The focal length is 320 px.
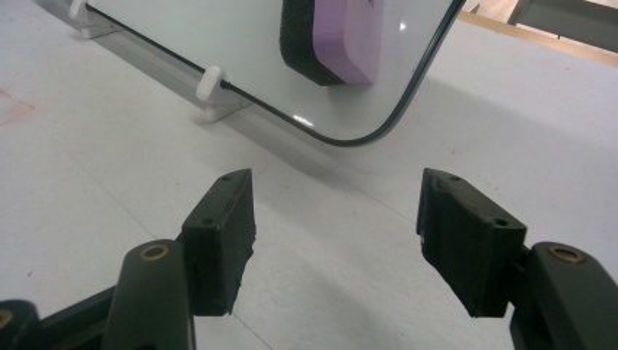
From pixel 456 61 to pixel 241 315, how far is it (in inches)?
11.23

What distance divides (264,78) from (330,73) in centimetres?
6.0

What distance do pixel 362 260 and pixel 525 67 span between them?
271 mm

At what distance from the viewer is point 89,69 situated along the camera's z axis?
0.246 m

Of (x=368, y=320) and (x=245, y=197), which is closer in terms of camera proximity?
(x=245, y=197)

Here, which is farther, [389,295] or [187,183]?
[187,183]

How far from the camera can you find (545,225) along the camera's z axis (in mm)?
175

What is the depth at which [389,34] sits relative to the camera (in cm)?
15.3

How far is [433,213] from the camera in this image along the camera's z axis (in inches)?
3.59

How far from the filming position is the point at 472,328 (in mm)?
134

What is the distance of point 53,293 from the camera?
13.4 cm

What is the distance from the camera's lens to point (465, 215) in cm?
7.7

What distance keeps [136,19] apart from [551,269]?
0.280 m

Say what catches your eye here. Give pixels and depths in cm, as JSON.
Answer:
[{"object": "eraser", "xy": [331, 37], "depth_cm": 11.8}]

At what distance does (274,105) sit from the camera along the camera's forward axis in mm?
180

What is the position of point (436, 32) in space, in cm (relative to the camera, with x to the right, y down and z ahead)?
(5.9, -6.5, 14.5)

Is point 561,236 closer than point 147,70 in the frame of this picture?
Yes

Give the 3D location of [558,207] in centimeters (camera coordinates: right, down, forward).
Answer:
(14.7, 1.9, 18.4)
